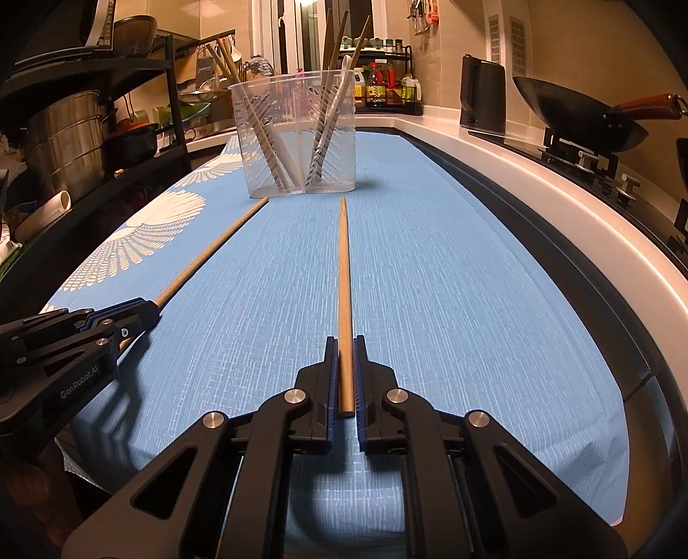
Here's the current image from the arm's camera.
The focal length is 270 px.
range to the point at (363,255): 20cm
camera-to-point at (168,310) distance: 15cm
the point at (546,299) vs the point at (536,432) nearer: the point at (536,432)
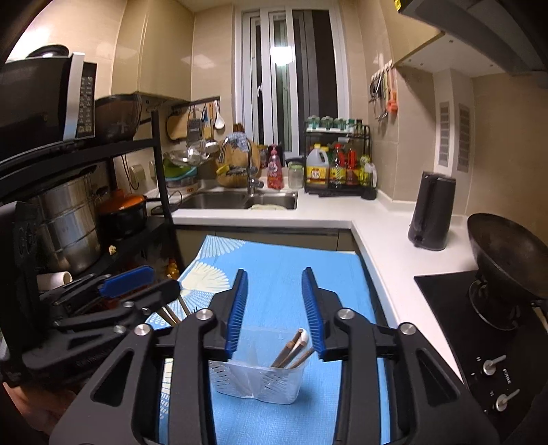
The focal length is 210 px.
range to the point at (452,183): 47cm
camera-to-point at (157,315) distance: 41cm
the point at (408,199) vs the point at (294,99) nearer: the point at (408,199)
